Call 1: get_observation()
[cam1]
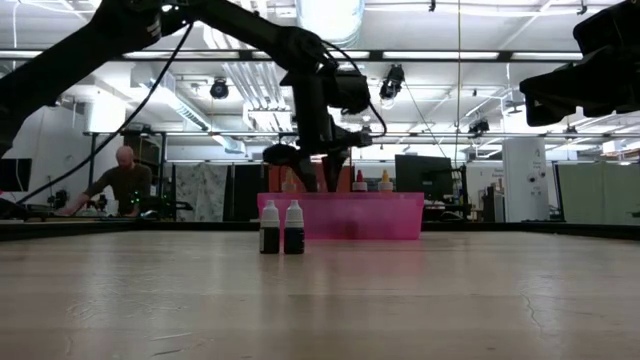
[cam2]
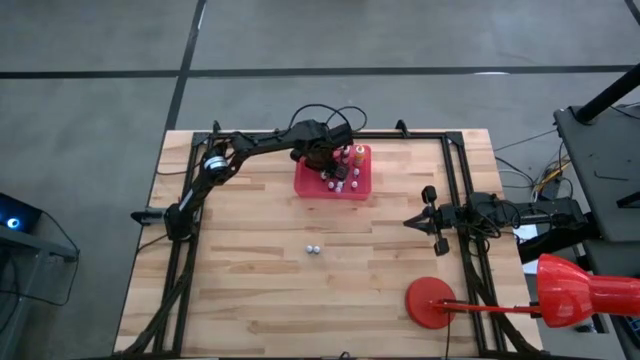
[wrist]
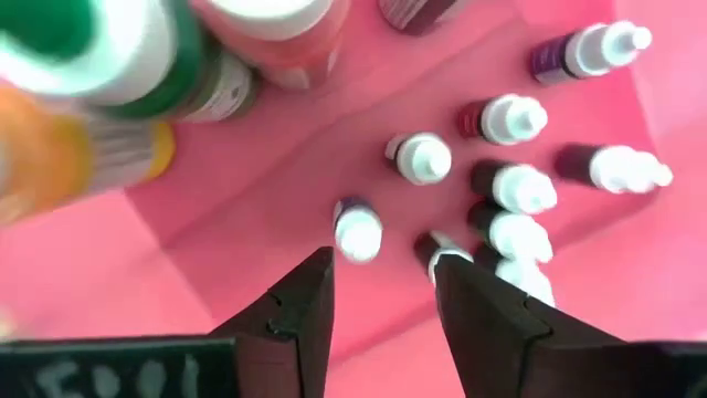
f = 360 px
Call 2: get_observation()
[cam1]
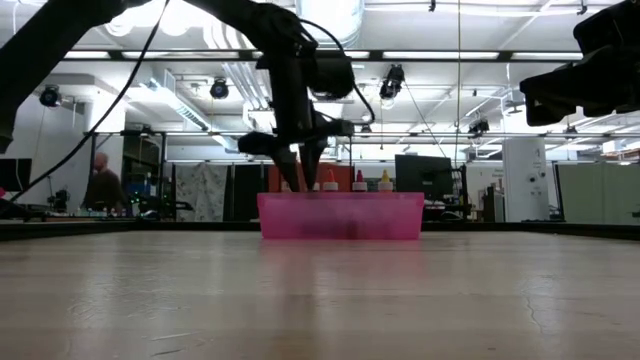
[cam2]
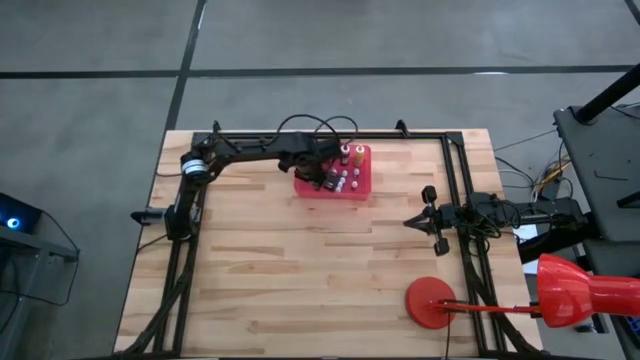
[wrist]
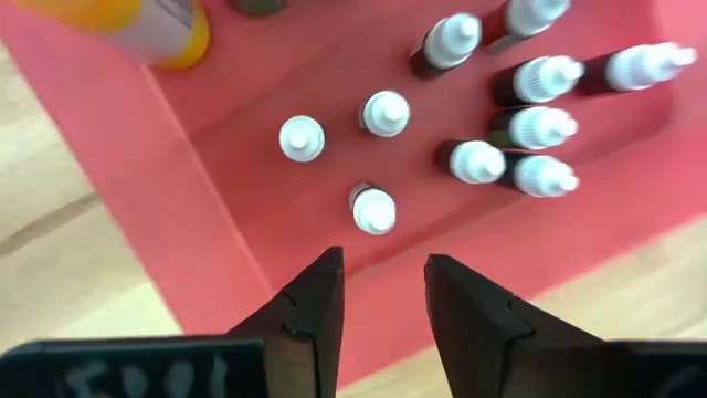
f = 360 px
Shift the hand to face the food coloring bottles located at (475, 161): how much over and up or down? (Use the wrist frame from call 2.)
Right 36 mm, up 23 mm
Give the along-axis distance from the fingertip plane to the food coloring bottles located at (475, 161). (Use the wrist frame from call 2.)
39 mm
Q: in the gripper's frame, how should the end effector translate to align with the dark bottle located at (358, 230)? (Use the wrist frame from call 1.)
Left 10 mm, up 3 mm
